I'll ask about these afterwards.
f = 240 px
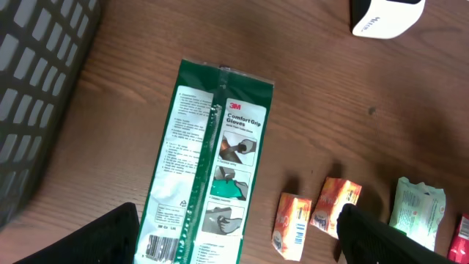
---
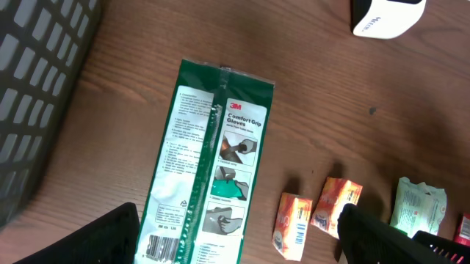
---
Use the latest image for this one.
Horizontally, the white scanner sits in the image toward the right.
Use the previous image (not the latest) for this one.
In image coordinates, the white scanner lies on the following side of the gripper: right.
